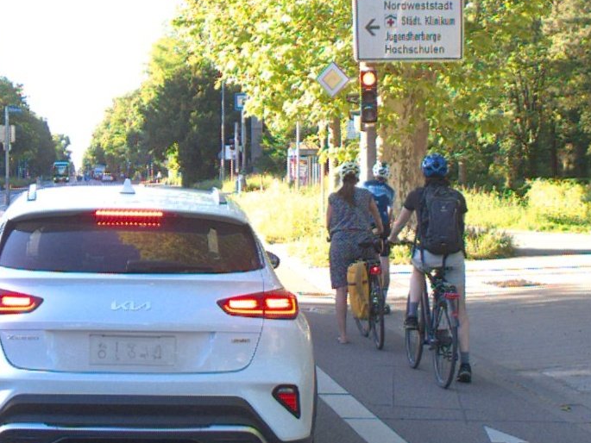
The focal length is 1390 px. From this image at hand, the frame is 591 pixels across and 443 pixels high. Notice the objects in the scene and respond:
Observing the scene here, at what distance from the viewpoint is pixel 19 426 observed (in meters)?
6.01

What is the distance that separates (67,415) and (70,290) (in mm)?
532

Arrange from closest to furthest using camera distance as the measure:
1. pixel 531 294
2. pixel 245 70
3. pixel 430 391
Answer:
1. pixel 430 391
2. pixel 531 294
3. pixel 245 70

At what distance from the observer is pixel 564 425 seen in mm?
9441

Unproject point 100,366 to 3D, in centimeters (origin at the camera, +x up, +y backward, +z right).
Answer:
(-61, -604, -85)

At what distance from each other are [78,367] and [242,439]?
0.78 metres

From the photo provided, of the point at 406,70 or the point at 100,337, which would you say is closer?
the point at 100,337

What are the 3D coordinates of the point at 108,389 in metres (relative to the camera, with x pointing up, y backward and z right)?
(-0.69, -5.99, -0.81)

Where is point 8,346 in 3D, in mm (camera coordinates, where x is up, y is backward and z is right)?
(-528, -6061, -1262)

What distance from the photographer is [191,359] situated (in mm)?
6106

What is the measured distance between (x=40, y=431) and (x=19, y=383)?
8.6 inches

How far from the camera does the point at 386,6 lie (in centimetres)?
2246

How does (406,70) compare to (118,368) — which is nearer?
(118,368)

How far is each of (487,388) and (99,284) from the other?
17.7ft

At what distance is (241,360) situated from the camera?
6147 mm

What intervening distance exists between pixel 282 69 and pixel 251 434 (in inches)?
716

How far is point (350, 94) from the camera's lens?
27313 millimetres

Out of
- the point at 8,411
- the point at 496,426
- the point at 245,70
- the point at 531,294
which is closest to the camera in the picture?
the point at 8,411

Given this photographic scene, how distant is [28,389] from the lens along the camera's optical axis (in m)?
6.05

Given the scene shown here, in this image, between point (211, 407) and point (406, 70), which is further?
point (406, 70)

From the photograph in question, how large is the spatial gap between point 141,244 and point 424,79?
20278 millimetres

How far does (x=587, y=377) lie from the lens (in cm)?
1149

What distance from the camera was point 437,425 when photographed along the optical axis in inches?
363
